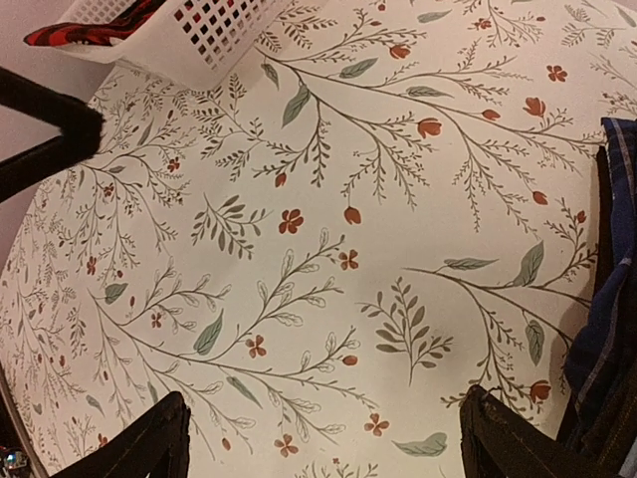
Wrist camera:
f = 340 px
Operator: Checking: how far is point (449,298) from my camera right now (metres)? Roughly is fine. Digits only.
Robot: 0.17
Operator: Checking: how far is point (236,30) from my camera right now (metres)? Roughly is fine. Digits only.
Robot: 0.24
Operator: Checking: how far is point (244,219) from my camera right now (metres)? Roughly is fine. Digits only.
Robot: 0.22
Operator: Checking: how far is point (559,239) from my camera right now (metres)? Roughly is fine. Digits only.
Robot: 0.15
